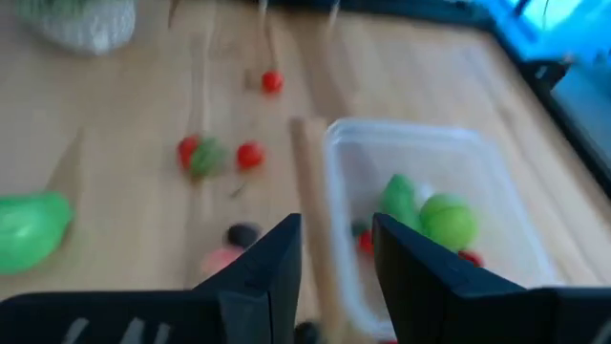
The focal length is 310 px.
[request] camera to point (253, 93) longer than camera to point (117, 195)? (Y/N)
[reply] Y
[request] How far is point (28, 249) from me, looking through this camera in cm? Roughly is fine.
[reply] Roughly 20 cm.
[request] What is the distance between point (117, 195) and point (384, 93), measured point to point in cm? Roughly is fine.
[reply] Looks like 32 cm.
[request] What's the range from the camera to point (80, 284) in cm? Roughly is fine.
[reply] That's 22 cm.
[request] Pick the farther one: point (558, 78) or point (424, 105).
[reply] Point (558, 78) lies farther out.
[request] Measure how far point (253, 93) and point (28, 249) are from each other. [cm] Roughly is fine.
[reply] Best guess: 24 cm.
